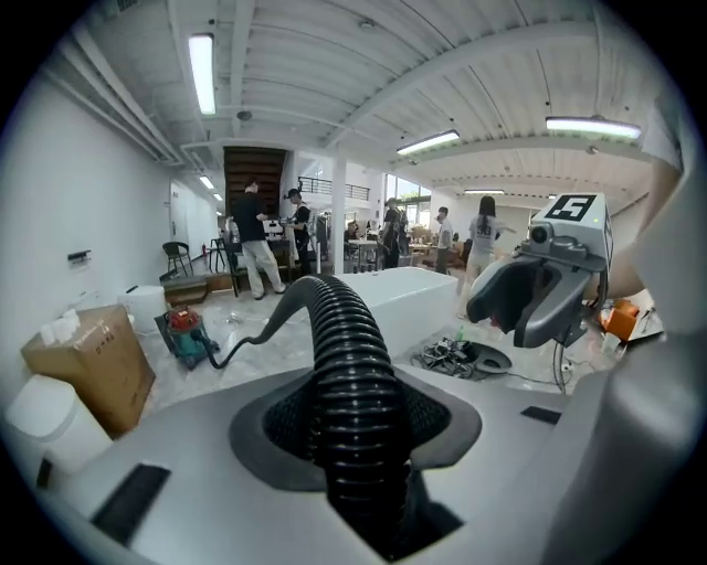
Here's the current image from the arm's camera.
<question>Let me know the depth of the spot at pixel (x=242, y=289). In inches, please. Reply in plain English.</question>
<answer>Seen from the camera, the spot at pixel (x=242, y=289) lies at a depth of 106.9 inches.</answer>
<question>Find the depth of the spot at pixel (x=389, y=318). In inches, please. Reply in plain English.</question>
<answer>Along the camera's viewing axis, the spot at pixel (x=389, y=318) is 45.4 inches out.</answer>
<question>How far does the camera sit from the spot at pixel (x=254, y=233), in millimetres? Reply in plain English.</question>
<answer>Seen from the camera, the spot at pixel (x=254, y=233) lies at a depth of 2055 millimetres.</answer>
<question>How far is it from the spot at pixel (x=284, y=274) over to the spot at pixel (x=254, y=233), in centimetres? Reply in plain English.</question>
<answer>The spot at pixel (x=284, y=274) and the spot at pixel (x=254, y=233) sit about 116.8 centimetres from each other.</answer>
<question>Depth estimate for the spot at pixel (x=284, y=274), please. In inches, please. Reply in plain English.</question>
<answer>Measured from the camera, the spot at pixel (x=284, y=274) is 122.3 inches away.</answer>
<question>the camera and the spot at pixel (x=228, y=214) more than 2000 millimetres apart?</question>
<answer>yes</answer>
